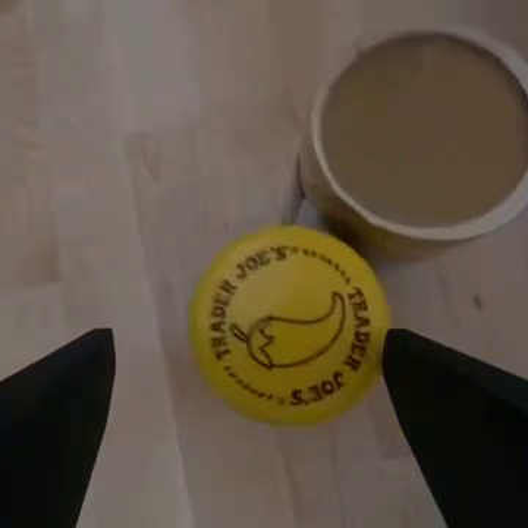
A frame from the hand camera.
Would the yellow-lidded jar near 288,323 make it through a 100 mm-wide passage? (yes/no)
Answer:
yes
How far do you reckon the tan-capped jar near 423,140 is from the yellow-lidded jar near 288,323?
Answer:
roughly 61 mm
